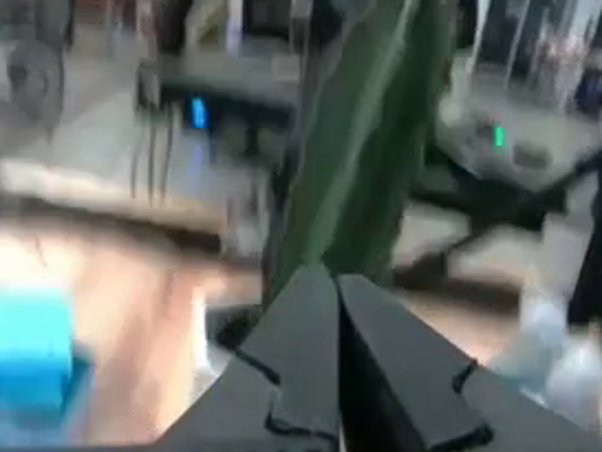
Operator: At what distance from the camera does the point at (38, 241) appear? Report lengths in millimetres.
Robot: 810 millimetres
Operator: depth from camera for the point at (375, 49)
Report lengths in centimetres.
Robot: 37 centimetres
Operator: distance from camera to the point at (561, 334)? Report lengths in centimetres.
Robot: 46 centimetres
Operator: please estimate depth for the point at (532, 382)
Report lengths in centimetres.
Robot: 44 centimetres
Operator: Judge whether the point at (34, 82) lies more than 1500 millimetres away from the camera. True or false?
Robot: true
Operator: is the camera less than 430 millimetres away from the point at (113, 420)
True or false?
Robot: false
